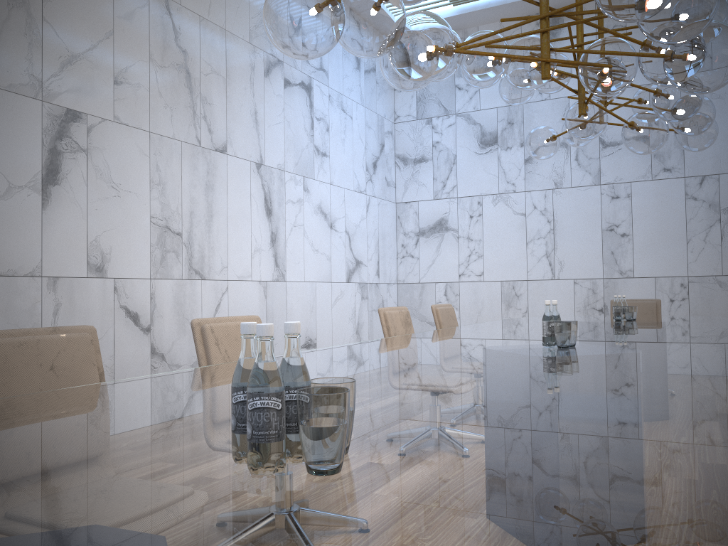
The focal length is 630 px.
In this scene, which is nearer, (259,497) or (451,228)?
(259,497)

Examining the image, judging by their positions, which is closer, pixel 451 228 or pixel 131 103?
pixel 131 103

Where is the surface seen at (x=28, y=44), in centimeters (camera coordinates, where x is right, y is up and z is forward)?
(-234, 159, 439)

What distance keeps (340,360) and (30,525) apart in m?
1.75

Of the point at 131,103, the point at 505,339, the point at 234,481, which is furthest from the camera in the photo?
the point at 131,103

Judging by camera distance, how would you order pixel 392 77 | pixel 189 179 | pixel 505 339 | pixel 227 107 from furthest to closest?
1. pixel 227 107
2. pixel 189 179
3. pixel 505 339
4. pixel 392 77

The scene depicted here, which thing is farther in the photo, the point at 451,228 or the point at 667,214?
the point at 451,228

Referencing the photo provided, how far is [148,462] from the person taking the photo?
97cm

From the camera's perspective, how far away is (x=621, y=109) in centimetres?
831

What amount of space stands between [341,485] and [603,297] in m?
8.17

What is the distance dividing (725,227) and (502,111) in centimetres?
327

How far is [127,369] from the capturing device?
5.08 metres

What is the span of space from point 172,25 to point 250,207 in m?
1.87

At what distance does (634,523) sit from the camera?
685 mm

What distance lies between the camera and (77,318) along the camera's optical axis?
4681mm

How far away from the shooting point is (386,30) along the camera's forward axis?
2313 mm

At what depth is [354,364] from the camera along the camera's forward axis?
90.5 inches

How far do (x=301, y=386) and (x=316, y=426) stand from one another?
89 millimetres

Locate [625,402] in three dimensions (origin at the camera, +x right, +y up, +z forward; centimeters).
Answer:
(60, -29, 143)

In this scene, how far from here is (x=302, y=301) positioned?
7372mm

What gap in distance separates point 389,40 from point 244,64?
4585 millimetres

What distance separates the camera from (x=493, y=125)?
9.10 meters

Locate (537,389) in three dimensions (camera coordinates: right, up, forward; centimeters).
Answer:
(45, -30, 164)
